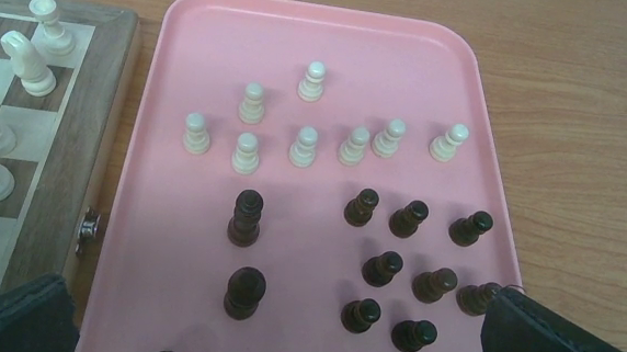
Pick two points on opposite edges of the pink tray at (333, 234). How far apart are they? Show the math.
Real size ≈ 22.0 cm
Opposite edges: (116, 201), (517, 262)
Apparent size = √((517 - 116)² + (262 - 201)²) = 406 px
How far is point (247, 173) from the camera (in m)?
0.25
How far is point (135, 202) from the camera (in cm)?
23.4
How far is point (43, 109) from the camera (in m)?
0.23
